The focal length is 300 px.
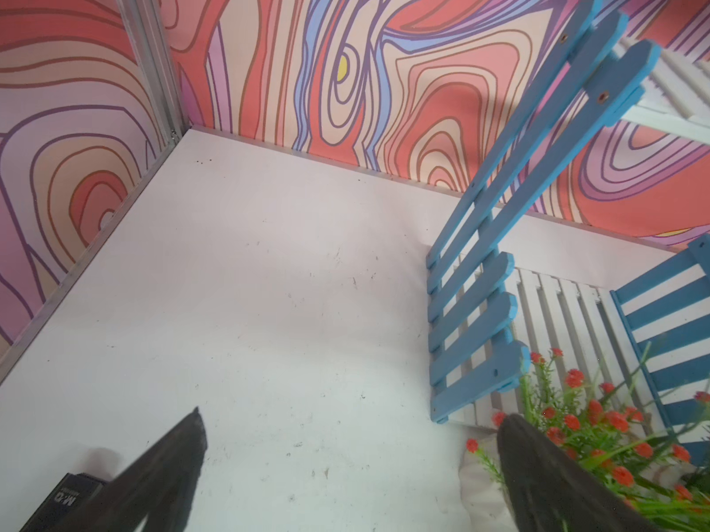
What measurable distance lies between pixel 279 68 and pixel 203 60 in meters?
0.116

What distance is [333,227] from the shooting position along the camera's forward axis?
438mm

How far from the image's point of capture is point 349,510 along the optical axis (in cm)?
27.0

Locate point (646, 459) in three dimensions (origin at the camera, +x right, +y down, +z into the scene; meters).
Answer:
(0.188, 0.117, 0.199)

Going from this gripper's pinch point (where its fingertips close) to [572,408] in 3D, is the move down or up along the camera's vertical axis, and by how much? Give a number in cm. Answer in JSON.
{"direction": "down", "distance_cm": 4.4}

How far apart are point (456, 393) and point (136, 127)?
1.764ft

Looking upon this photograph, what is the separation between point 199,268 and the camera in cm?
36.1

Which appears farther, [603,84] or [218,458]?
[218,458]

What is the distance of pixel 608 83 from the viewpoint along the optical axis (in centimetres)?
17.6

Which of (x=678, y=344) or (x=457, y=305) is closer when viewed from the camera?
(x=457, y=305)

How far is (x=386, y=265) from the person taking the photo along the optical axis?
422 mm

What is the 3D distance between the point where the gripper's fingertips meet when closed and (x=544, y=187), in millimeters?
213

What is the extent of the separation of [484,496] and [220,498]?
0.226 meters

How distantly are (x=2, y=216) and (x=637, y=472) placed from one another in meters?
0.546

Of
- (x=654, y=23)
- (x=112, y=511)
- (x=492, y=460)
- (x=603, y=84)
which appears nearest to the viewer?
(x=112, y=511)

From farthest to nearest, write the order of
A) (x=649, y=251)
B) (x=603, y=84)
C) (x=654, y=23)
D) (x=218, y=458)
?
(x=649, y=251) > (x=654, y=23) > (x=218, y=458) > (x=603, y=84)

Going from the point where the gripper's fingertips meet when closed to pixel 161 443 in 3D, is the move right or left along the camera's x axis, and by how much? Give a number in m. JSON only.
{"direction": "left", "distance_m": 0.049}

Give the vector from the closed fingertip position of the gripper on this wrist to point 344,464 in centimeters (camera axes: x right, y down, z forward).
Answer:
(-0.8, 12.9, 19.1)

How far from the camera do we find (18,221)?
289 millimetres

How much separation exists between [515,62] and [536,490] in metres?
0.498

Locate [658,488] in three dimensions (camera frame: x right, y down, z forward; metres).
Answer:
(0.189, 0.130, 0.192)

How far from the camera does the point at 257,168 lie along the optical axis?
1.539ft

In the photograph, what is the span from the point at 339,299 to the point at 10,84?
368mm

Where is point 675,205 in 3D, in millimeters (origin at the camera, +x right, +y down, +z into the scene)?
(575, -103, 549)

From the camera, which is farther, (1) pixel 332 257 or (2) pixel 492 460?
(1) pixel 332 257

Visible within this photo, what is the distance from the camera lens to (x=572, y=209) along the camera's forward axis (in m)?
0.574

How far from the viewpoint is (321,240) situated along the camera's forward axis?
422mm
